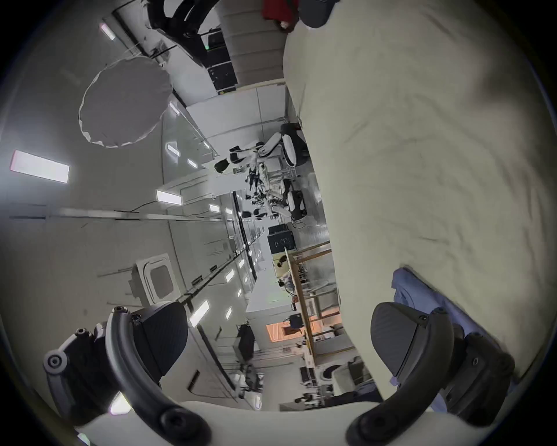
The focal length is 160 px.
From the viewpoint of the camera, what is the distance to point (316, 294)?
2.859 metres

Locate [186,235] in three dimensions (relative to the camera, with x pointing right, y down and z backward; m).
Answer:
(-4.248, 0.555, -6.863)

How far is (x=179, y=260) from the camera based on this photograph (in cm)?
589.9

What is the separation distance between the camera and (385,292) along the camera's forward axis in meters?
0.488

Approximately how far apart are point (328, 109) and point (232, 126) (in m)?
2.933

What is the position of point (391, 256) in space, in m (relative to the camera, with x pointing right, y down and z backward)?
(0.355, 0.102, -0.433)

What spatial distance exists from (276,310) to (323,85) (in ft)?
24.325

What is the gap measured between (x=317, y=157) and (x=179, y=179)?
6.417m

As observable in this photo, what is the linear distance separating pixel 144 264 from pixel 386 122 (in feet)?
11.409

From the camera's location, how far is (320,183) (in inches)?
39.49

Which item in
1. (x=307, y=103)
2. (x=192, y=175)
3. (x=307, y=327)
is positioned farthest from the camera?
(x=192, y=175)

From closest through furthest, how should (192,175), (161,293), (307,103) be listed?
(307,103) < (161,293) < (192,175)

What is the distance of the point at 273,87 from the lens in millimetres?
2104

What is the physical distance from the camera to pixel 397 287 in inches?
14.74

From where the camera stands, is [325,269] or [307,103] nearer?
[307,103]

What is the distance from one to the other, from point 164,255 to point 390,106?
389.2cm

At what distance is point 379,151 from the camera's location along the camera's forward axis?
1.228 feet

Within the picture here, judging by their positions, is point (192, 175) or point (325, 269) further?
point (192, 175)

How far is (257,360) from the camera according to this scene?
5.894 meters

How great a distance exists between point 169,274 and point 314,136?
11.869 feet

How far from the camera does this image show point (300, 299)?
177.2cm

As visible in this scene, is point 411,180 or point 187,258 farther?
point 187,258

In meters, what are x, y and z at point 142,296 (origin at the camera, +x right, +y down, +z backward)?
(-2.320, 1.248, -1.989)
